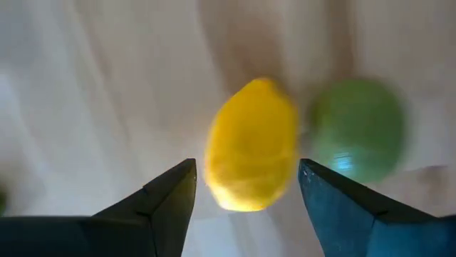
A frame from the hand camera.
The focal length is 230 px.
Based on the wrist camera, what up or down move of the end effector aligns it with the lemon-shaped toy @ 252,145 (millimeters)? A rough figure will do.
Up 13 mm
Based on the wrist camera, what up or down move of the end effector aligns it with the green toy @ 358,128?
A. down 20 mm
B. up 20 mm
B. up 20 mm
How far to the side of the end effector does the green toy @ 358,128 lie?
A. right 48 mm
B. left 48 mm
A. right 48 mm
